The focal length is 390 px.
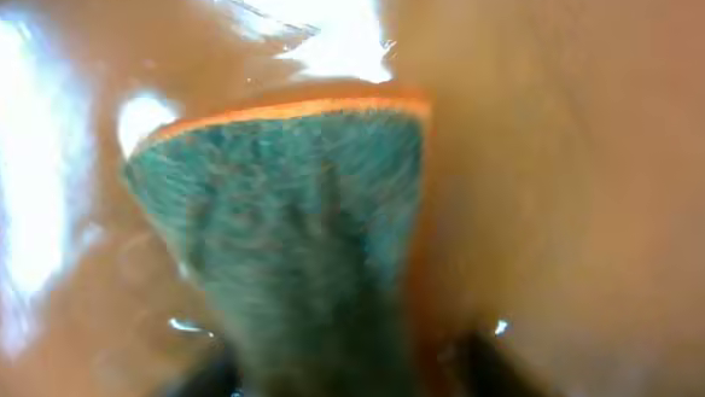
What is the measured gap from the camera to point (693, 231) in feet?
0.32

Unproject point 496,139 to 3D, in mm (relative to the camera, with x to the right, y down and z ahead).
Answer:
(34, -14, 92)

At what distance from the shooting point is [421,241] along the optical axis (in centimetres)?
8.7

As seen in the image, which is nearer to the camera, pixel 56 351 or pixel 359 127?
pixel 359 127

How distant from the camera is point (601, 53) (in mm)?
89

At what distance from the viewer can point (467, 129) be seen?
91mm

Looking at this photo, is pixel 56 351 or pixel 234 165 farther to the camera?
pixel 56 351

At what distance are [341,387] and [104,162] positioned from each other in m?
0.07

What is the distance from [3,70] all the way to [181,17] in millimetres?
40

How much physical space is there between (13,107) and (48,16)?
0.070ft

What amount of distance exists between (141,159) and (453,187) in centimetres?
6.7

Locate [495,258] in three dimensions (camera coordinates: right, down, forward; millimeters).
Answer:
(35, 15, 96)

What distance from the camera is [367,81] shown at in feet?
0.27

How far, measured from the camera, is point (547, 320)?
0.10m

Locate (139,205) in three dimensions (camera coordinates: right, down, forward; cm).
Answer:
(-4.4, 0.2, 8.2)

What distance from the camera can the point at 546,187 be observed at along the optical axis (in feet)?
0.31

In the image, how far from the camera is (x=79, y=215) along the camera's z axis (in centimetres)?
8.4

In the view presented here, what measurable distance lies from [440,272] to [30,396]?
10.6 cm

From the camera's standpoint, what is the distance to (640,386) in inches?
4.06

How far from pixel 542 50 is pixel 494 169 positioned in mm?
29
